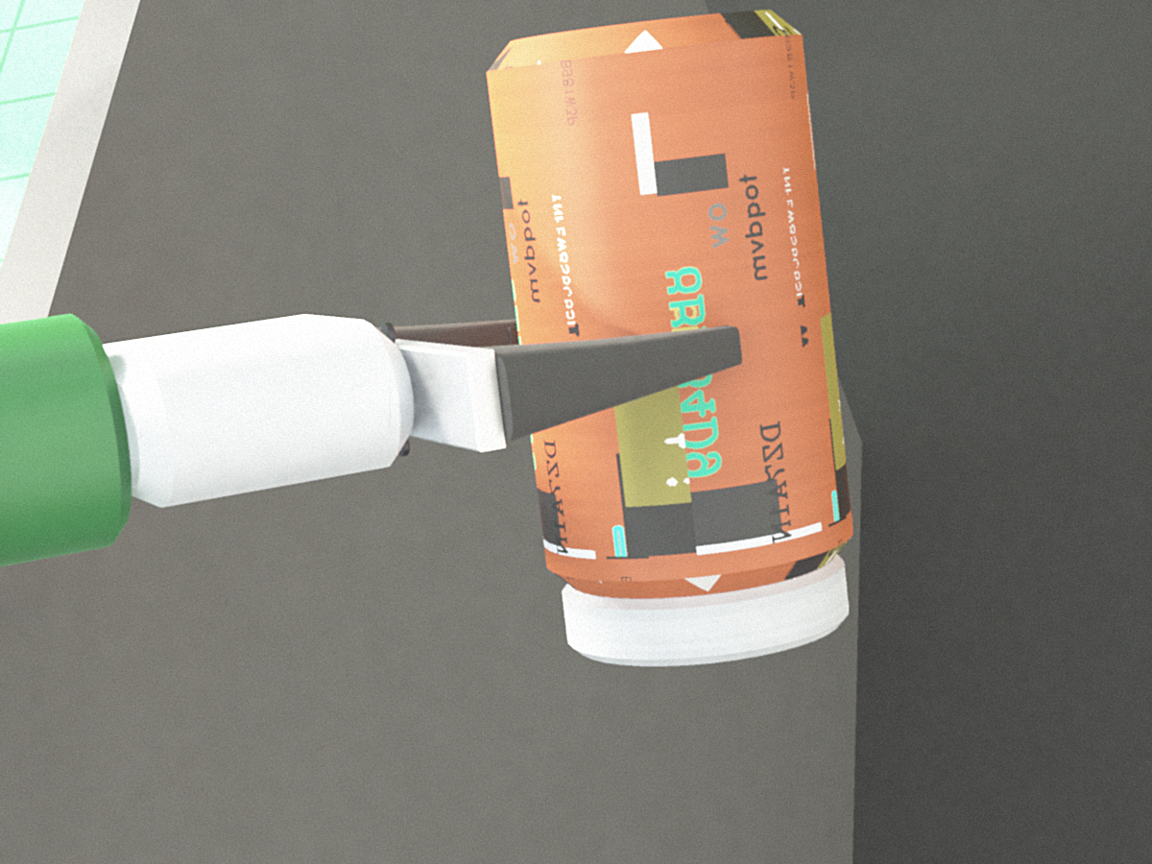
The nearer to the camera, of the jar located at <670, 238> and the surface at <354, 673>, is the jar located at <670, 238>.
The surface at <182, 414> has a depth from the camera of 45.1 centimetres.
The camera's distance to the surface at <255, 435> comes out to 45.7 centimetres.
The segment joining the surface at <354, 673> and the jar located at <670, 238> has a length of 35.2 centimetres.
Relative to the camera, the surface at <844, 541> sits at a depth of 52.2 centimetres.
Of the surface at <824, 568> and the surface at <845, 683>, the shallower in depth is the surface at <824, 568>.
